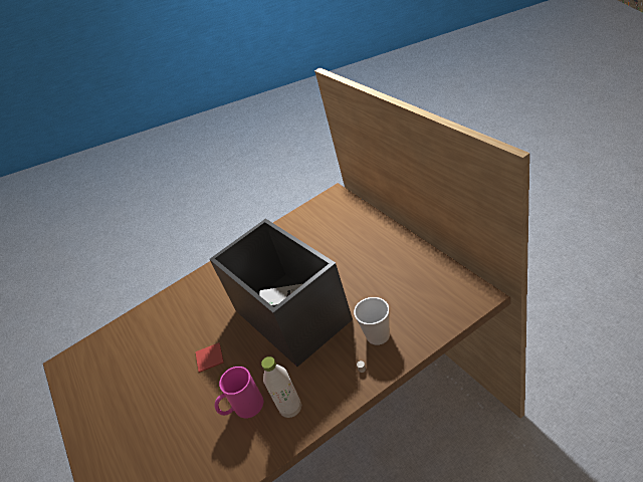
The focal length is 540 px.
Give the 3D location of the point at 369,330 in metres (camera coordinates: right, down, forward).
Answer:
(0.116, 0.222, 1.341)

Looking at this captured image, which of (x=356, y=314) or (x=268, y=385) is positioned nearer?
(x=268, y=385)

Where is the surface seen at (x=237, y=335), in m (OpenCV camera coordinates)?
(-0.238, 0.270, 1.517)

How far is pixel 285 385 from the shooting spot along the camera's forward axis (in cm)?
121.8

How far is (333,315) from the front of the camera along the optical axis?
140.4 cm

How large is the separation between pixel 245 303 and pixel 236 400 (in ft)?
0.87

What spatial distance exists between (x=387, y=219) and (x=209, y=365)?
0.71 meters

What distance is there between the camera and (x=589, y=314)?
2.04 meters

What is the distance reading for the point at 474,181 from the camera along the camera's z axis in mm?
1316

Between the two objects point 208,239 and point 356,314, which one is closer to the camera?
point 356,314

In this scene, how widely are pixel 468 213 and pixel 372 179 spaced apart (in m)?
0.43

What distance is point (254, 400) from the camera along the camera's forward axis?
50.85 inches

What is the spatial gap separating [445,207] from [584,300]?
93.6 centimetres

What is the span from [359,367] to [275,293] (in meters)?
0.32

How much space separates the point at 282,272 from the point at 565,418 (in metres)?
1.02

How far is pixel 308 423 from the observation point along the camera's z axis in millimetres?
1268

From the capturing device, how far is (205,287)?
169.7 cm

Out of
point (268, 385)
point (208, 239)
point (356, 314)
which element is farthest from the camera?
point (208, 239)

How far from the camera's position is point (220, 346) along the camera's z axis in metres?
1.50

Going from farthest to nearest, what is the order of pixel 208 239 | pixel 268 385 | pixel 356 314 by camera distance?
pixel 208 239, pixel 356 314, pixel 268 385

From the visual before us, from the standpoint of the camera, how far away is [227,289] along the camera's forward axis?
149.9cm

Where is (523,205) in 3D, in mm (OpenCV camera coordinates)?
(443, -78, 1224)
